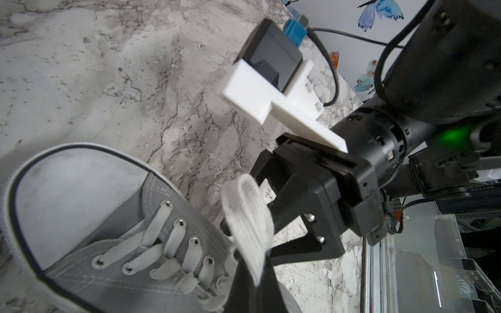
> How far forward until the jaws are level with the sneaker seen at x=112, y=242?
0.4 in.
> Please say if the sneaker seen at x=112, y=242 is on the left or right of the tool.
Left.
